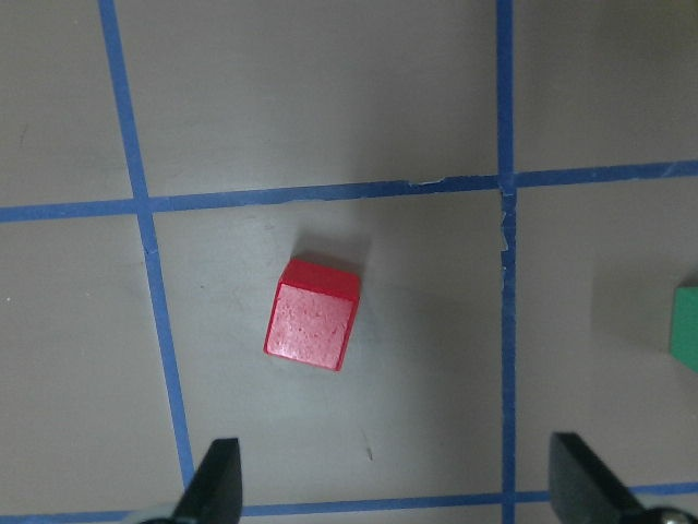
Planning a pinch grasp: is the red block narrower than the 0.08 m finger gap? (Y/N)
Y
What's the camera's distance to the red block?
0.295 m
